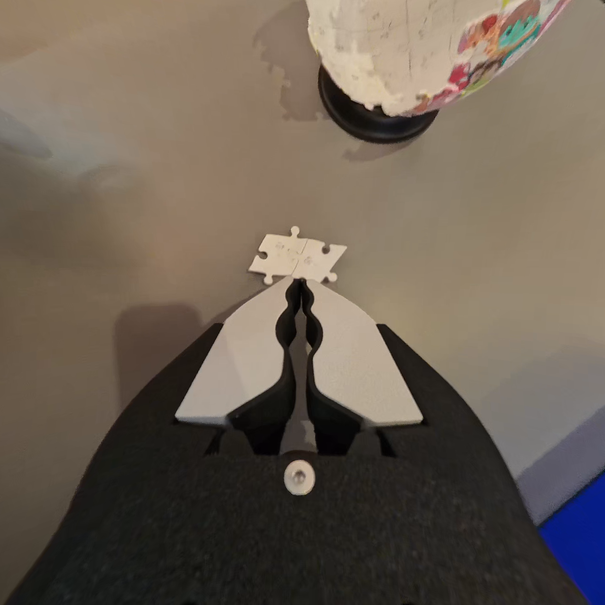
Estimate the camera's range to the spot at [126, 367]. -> 15.4 cm
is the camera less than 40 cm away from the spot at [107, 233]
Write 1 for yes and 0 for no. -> 1
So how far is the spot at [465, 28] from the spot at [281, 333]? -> 14.0 cm
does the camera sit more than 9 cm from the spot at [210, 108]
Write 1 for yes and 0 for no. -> 1
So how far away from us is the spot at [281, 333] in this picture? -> 9.3 cm
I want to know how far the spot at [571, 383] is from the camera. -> 16.9 cm
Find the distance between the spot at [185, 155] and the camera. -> 17.1 cm
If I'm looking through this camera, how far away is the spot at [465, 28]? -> 10.0 cm
